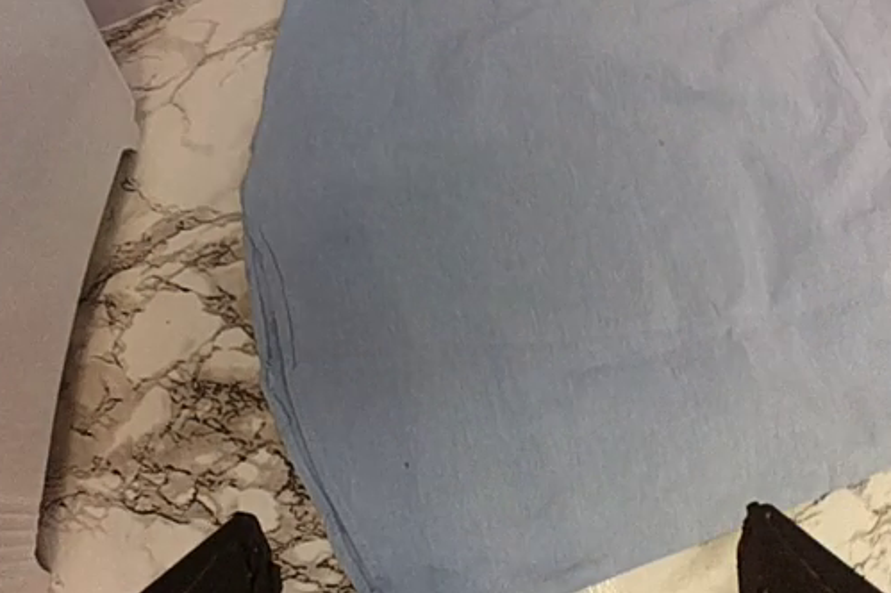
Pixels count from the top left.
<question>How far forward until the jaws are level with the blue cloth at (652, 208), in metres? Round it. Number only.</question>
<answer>0.21</answer>
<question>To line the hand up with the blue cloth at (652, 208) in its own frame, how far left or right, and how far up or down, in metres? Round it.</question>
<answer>right: 0.07 / down: 0.02</answer>
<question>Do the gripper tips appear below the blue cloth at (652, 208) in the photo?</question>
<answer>yes</answer>
